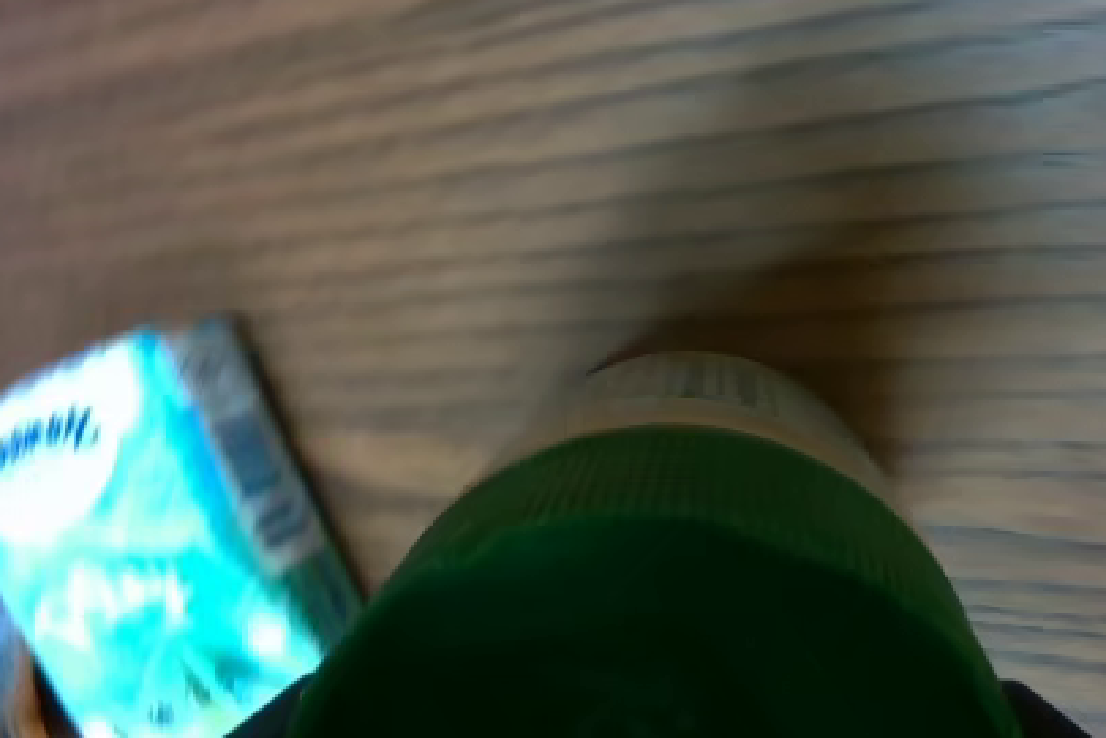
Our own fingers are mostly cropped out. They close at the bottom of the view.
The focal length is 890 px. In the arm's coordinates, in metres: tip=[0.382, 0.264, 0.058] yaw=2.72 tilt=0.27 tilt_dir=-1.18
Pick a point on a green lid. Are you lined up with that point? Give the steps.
Green lid: pixel (655, 695)
Where the gripper would land: (760, 509)
Gap right in the picture ≈ 0.002 m
Gap up in the picture ≈ 0.020 m (measured in the arm's xy plane; from this camera angle, the point appears below the landing spot)
Picture right, in the arm's axes = (cos(yaw), sin(yaw)) = (cos(2.72), sin(2.72)) = (-0.912, 0.409)
Picture up, in the arm's axes = (-sin(yaw), cos(yaw)) = (-0.409, -0.912)
Move = gap right × picture right + gap up × picture up = 0.002 × (-0.912, 0.409) + 0.020 × (-0.409, -0.912) = (-0.010, -0.017) m
Goal = tip + move = (0.382, 0.264) + (-0.010, -0.017) = (0.372, 0.247) m
Distance to move = √((-0.010)² + (-0.017)²) = 0.01972 m
Lined up (within 0.02 m)? 0.01972 < 0.02, so yes
